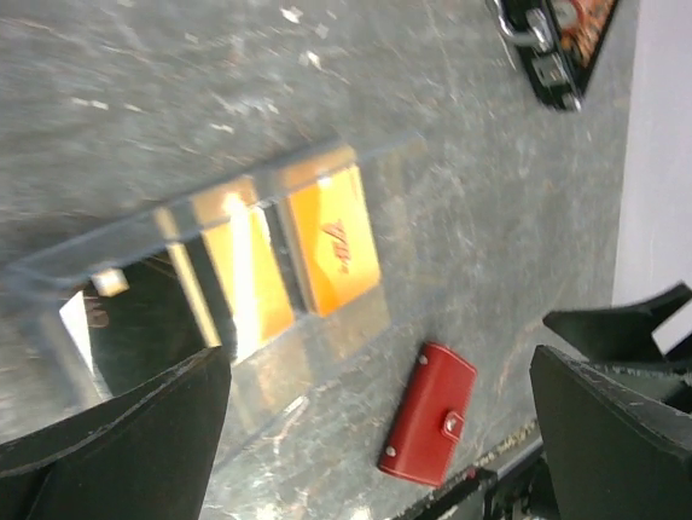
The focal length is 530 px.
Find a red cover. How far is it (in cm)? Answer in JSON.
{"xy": [414, 460], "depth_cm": 40.0}
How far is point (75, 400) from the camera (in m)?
0.225
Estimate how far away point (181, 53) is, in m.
0.239
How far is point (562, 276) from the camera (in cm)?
61.6
